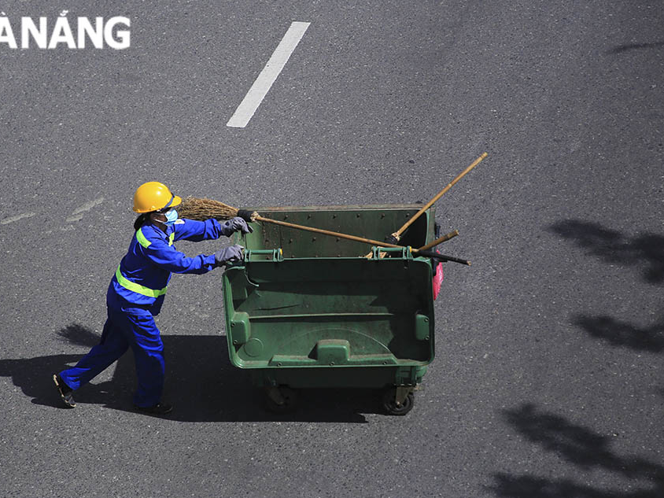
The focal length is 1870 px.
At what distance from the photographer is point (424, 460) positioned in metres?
12.6

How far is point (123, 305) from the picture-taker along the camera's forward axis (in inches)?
500

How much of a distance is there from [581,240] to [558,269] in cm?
66

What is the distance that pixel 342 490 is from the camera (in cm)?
1227

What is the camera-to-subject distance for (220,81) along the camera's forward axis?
20.5 m

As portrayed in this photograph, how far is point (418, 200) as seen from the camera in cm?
1722

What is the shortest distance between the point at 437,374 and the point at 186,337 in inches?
85.0

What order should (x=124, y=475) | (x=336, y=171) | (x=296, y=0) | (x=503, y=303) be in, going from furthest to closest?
(x=296, y=0) → (x=336, y=171) → (x=503, y=303) → (x=124, y=475)

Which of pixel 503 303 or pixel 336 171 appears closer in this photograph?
pixel 503 303

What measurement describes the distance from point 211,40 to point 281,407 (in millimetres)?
9265

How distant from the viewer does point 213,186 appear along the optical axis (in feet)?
58.7

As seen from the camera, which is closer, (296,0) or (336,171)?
(336,171)

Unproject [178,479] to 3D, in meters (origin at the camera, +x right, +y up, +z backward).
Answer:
(-1.03, -1.55, -12.56)

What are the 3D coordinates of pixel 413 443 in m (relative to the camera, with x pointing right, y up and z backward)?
(0.56, -1.34, -12.89)

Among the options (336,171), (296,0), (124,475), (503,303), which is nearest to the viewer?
(124,475)

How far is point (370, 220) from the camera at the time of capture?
1376 centimetres

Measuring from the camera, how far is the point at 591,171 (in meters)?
17.6

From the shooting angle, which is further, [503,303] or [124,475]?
[503,303]

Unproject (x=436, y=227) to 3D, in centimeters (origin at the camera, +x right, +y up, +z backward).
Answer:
(78, 16, -1399)

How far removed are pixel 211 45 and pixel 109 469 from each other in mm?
9677

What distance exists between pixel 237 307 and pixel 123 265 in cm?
101

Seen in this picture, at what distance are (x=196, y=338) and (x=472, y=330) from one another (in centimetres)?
220

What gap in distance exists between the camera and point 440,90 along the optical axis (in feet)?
65.1
